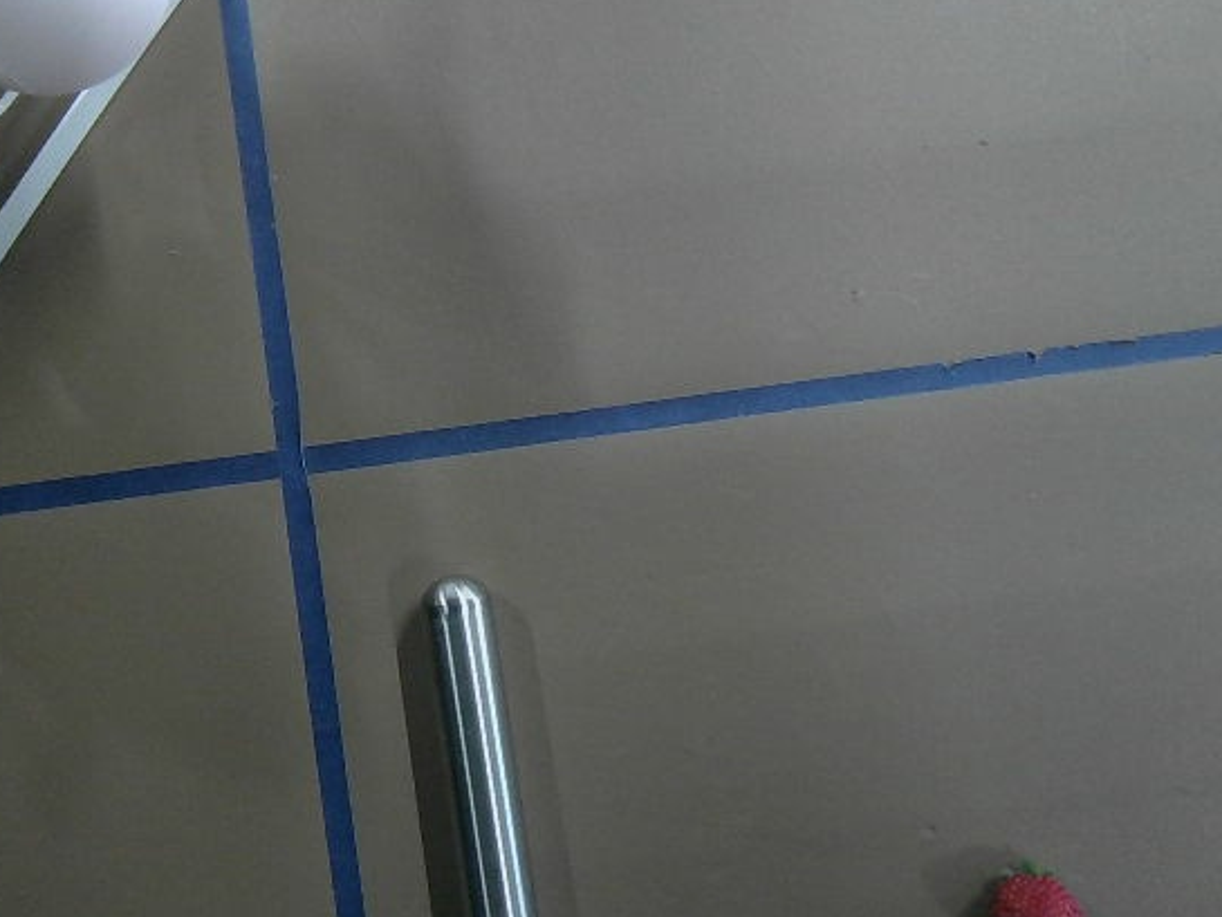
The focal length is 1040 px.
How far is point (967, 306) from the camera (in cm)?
37.1
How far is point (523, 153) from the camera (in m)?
0.37
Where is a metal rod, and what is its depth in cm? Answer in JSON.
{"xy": [460, 610], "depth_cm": 34.7}
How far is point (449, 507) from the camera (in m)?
0.37
